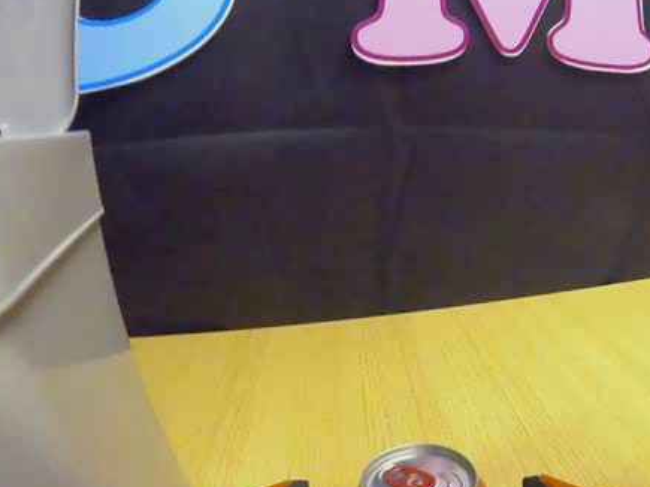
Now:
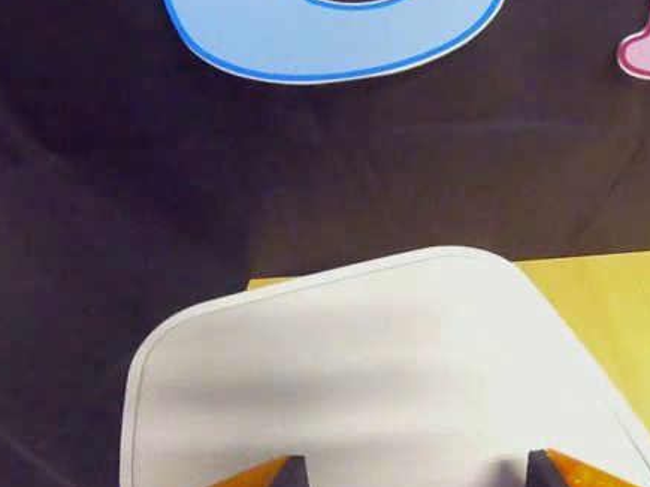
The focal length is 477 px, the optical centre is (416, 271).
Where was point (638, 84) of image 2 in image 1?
[384, 72]
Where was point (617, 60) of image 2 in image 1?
[352, 47]
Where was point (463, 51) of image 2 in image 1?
[199, 58]
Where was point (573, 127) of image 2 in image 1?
[324, 133]
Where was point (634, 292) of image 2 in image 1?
[456, 340]
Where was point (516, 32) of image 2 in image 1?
[246, 34]
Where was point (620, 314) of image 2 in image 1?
[435, 362]
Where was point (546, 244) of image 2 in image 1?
[347, 302]
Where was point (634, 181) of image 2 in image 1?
[420, 199]
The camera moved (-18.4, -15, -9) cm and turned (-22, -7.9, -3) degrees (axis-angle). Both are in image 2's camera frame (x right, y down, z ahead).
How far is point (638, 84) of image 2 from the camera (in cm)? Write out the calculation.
In image 1: (384, 72)
Lens distortion: too large to triangulate
Estimated depth ≈ 41.0 cm
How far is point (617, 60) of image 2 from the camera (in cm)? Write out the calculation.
In image 1: (352, 47)
Lens distortion: too large to triangulate
Estimated depth ≈ 38.6 cm
